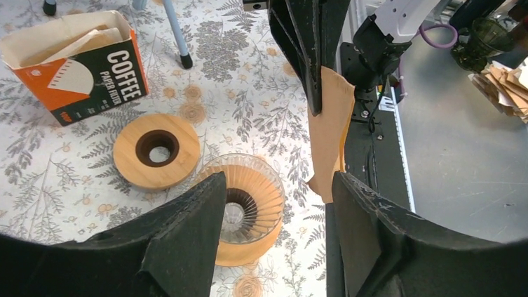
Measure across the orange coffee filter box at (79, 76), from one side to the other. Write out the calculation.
Physical size ≈ 13.8 cm
Edge pixels: (59, 18), (93, 114)
Size in the image = √((93 − 59)² + (114 − 18)²) = 102 px
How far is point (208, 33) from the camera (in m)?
0.599
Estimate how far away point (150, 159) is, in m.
0.453
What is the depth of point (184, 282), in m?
0.087
